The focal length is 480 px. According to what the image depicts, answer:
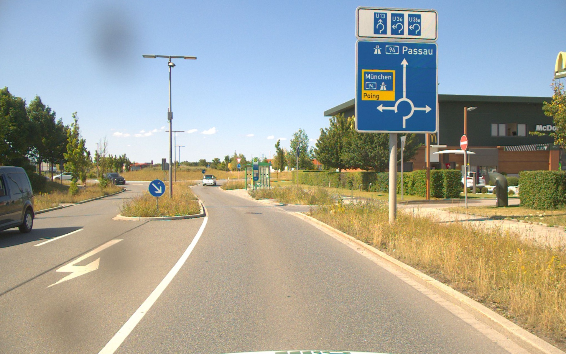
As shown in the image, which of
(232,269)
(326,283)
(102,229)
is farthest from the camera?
(102,229)

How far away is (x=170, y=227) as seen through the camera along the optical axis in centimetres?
1412

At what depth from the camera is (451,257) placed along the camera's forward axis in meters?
7.04

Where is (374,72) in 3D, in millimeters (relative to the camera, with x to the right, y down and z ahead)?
(2566, -2847, 14014)

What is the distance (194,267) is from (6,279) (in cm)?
281

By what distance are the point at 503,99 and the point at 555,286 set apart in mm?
52162

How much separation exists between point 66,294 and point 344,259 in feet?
16.0

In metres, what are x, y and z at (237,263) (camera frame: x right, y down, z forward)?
(-0.90, 1.53, 8.53)

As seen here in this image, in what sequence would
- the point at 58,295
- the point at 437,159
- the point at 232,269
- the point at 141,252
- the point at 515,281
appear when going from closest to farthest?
the point at 515,281 < the point at 58,295 < the point at 232,269 < the point at 141,252 < the point at 437,159

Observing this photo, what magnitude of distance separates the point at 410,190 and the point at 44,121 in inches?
1579

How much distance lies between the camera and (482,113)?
178ft

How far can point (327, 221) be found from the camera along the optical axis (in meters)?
15.3

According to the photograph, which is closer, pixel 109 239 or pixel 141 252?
pixel 141 252

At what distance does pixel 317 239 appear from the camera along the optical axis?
11.7 m

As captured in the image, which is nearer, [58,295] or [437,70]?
[58,295]

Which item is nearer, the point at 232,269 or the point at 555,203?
the point at 232,269

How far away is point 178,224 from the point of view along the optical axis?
15.2 metres

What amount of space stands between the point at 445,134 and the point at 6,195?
159 ft

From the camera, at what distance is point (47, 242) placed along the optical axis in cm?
1131

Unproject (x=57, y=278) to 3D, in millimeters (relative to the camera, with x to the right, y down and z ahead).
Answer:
(-3487, 1508, 7213)

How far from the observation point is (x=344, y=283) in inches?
274

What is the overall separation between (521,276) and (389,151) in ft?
91.8

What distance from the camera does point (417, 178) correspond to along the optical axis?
28.5 meters
